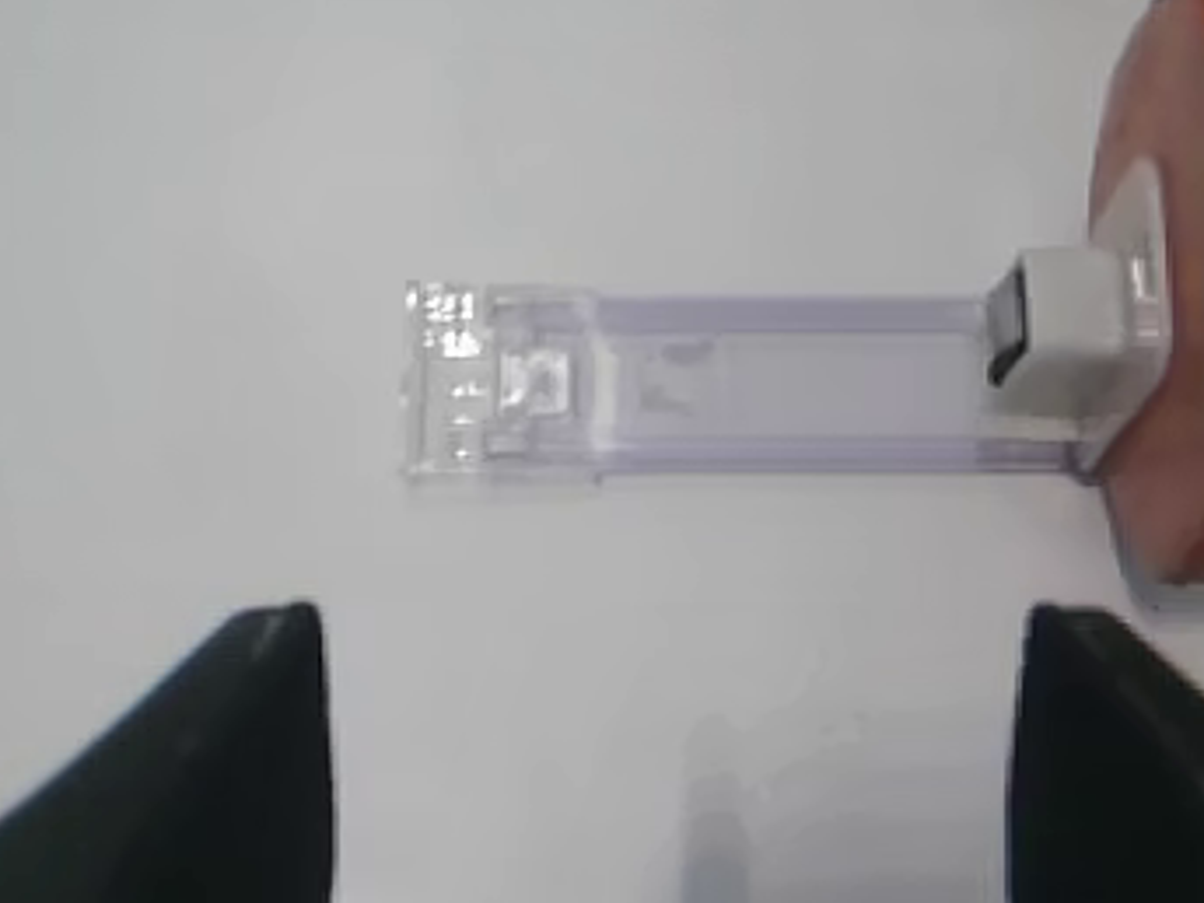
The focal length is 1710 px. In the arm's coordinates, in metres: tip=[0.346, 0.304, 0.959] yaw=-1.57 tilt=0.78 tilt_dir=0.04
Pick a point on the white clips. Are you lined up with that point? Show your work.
White clips: at (1072, 316)
Spot straight below the gripper: (694, 880)
Gap right in the picture ~ 0.062 m
Gap up in the picture ~ 0.081 m
Picture right, in the arm's axes = (cos(yaw), sin(yaw)) = (cos(-1.57), sin(-1.57)) = (0.001, -1.000)
Picture up, in the arm's axes = (-sin(yaw), cos(yaw)) = (1.000, 0.001)
Move = gap right * picture right + gap up * picture up = 0.062 * (0.001, -1.000) + 0.081 * (1.000, 0.001) = (0.081, -0.062) m
New position = tip + move = (0.346, 0.304) + (0.081, -0.062) = (0.427, 0.242) m
Distance to move = sqrt(0.081**2 + (-0.062)**2) = 0.102 m
Lined up (within 0.02 m)? 0.102 >= 0.02, so no
